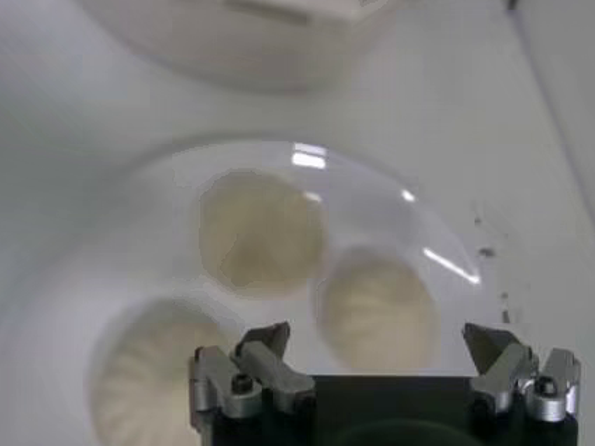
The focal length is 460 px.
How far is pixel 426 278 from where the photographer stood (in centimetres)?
33.1

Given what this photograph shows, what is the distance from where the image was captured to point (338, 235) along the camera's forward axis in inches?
12.76

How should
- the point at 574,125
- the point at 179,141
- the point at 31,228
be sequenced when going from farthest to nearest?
the point at 574,125 → the point at 179,141 → the point at 31,228

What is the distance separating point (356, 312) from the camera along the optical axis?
1.027ft

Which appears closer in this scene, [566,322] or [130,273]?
[130,273]

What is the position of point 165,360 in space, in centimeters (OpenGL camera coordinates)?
(-7.5, -7.9, -27.6)

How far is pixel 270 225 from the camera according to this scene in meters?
0.31

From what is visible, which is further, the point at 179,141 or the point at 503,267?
the point at 503,267

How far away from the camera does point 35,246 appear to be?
284 mm

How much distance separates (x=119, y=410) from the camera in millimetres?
262

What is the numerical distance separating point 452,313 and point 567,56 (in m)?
0.34

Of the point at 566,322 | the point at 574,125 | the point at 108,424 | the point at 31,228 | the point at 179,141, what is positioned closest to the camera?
the point at 108,424

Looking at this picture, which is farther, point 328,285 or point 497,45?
point 497,45

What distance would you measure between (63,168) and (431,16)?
1.121ft

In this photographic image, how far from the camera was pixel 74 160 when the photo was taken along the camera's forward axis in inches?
12.00

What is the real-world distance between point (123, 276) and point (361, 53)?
25.9 cm

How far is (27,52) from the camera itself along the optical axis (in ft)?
1.05

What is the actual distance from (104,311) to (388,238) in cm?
18.8

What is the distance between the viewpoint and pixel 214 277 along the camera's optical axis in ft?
0.97

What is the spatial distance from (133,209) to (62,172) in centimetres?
5.5

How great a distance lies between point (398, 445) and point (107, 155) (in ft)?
0.85

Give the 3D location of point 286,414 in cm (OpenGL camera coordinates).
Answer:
(-0.3, -6.1, -14.7)

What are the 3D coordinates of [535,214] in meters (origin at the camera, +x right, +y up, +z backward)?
(0.213, 0.008, -0.386)
